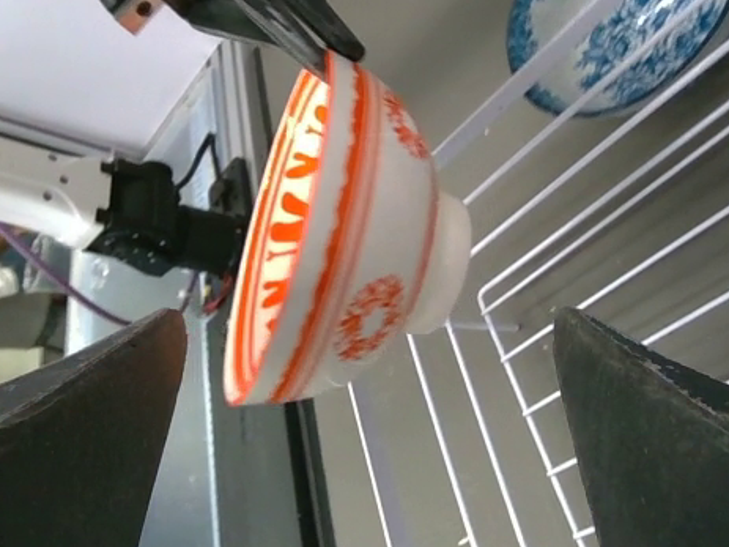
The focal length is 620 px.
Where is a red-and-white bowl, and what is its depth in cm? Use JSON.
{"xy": [358, 245], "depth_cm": 15.0}
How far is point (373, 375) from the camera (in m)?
0.44
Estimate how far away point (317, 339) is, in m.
0.15
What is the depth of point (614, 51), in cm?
33.3
